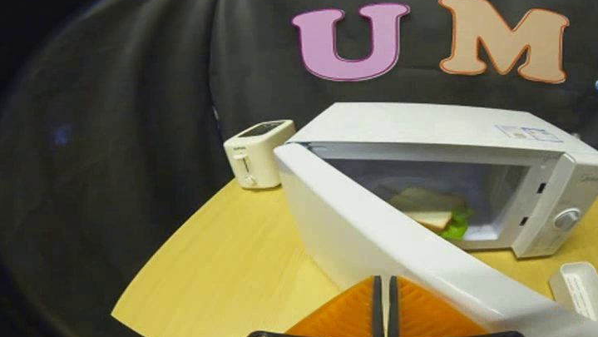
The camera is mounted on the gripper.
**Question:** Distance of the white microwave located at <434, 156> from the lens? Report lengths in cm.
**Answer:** About 25.0 centimetres.

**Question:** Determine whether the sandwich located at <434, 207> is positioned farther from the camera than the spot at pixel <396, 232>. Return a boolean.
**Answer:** True

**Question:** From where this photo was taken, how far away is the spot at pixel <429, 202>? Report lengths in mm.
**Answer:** Roughly 353 millimetres from the viewpoint.

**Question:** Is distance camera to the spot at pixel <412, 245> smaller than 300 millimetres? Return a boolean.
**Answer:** True

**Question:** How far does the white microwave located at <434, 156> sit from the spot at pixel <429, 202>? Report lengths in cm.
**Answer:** Looks like 13.6 centimetres.

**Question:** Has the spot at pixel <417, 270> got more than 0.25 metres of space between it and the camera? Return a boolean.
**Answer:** False

